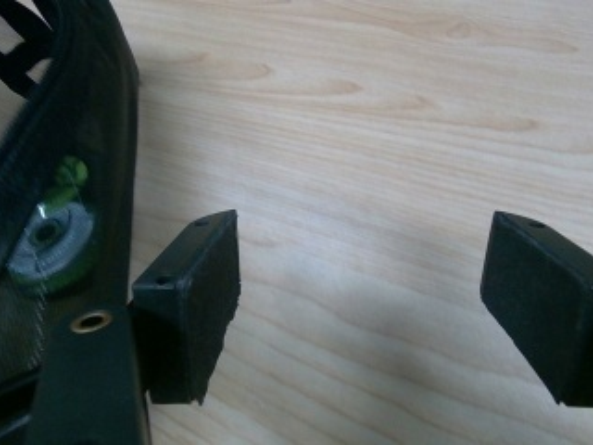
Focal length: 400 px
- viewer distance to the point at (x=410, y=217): 16 cm.
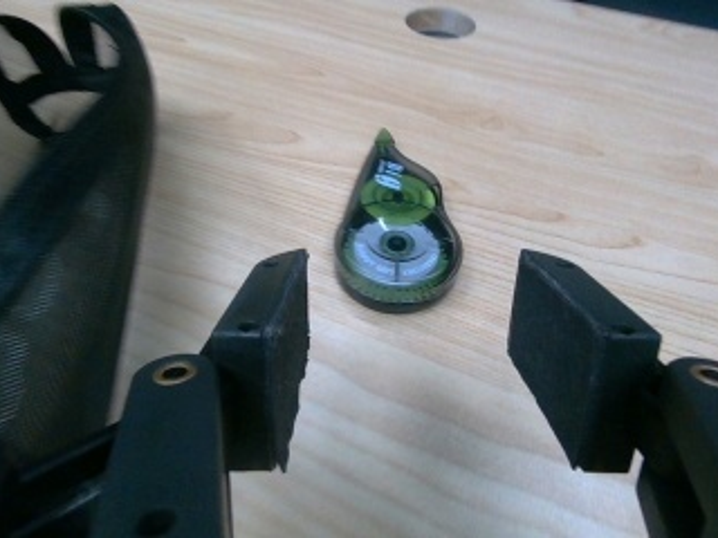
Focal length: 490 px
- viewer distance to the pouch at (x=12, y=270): 11 cm.
